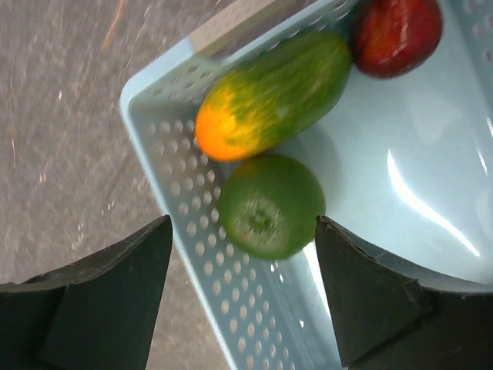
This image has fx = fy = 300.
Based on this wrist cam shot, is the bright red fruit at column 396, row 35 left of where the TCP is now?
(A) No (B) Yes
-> (A) No
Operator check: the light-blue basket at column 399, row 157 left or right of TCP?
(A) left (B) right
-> (B) right
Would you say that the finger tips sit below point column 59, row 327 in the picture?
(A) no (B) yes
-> (A) no
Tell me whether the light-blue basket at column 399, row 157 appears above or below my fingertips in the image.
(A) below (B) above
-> (B) above
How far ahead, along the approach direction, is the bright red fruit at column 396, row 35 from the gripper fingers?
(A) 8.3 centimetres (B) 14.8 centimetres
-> (A) 8.3 centimetres
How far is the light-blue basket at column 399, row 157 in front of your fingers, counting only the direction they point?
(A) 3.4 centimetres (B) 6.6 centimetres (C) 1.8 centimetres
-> (B) 6.6 centimetres
